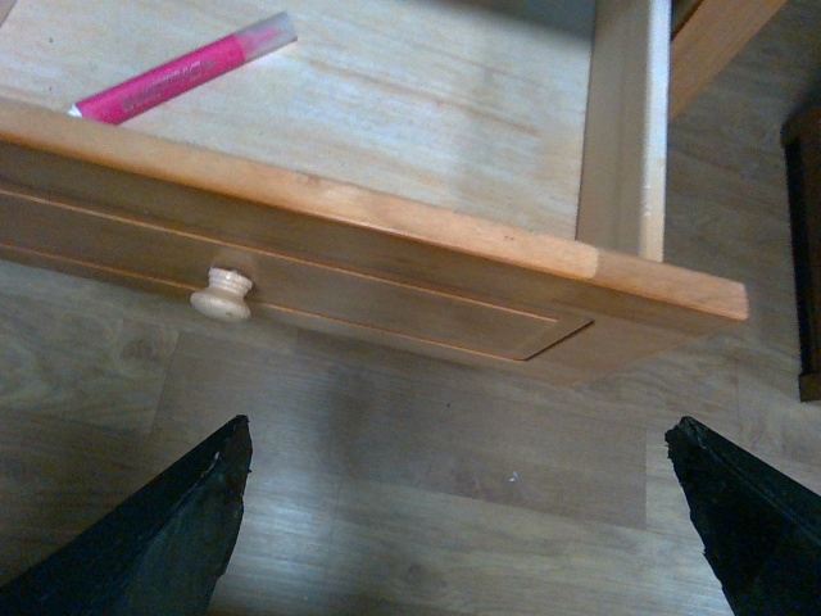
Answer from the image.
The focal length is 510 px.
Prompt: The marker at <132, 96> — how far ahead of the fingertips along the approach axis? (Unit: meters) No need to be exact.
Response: approx. 0.21 meters

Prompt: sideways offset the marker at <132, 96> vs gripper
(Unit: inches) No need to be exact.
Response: left 6 inches

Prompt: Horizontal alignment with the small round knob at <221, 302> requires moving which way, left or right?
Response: left

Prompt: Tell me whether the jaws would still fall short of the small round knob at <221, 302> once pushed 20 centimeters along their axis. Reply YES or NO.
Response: NO

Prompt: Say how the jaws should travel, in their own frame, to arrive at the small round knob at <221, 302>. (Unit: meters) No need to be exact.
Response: left 0.09 meters, then down 0.03 meters, then forward 0.11 meters

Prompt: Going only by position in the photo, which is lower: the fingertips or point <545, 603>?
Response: point <545, 603>

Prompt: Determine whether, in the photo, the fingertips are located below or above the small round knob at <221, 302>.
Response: below

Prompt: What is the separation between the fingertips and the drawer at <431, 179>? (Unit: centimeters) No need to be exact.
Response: approx. 21 centimeters

